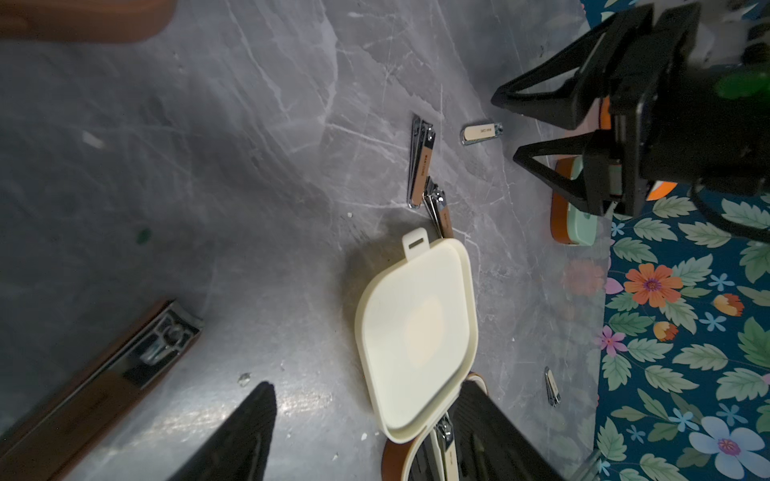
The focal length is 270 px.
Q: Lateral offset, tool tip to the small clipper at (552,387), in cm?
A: From here, 25.5 cm right.
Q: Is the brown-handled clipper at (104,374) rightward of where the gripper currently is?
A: no
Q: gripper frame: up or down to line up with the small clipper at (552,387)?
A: It's down.
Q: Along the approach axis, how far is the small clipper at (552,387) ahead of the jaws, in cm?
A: Estimated 18.7 cm.
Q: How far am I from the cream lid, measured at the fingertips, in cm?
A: roughly 10.0 cm
